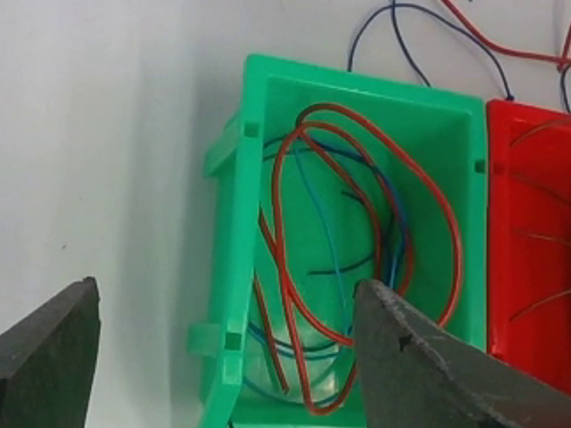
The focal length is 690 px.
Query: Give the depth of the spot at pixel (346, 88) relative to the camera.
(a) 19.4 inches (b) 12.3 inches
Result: b
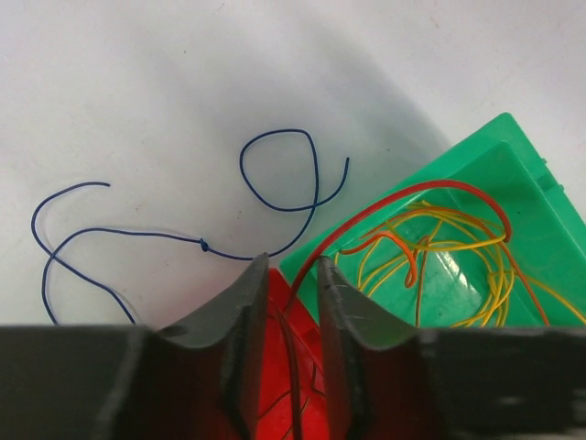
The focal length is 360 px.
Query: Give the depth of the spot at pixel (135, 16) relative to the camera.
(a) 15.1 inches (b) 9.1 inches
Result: b
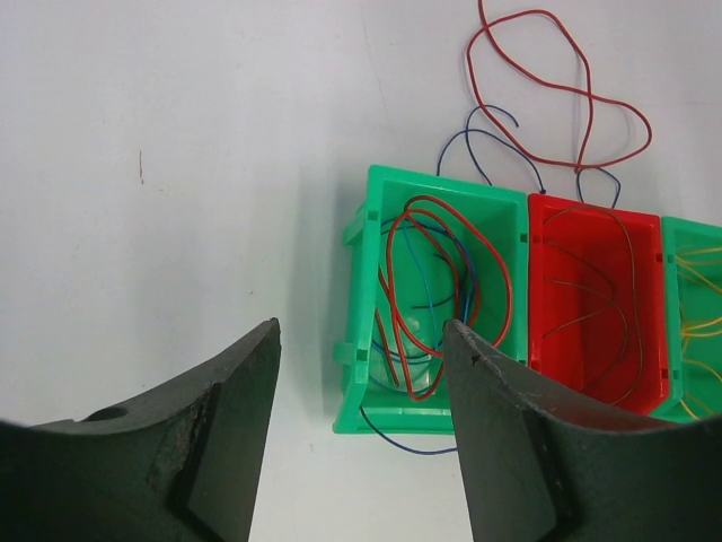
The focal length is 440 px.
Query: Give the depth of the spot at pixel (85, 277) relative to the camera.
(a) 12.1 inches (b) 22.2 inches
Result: a
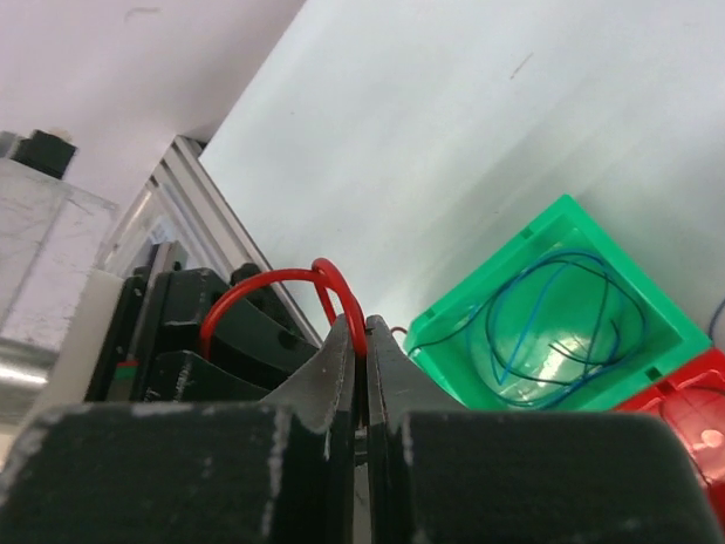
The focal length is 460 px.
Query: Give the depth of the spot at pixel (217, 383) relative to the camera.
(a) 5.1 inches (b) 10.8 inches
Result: a
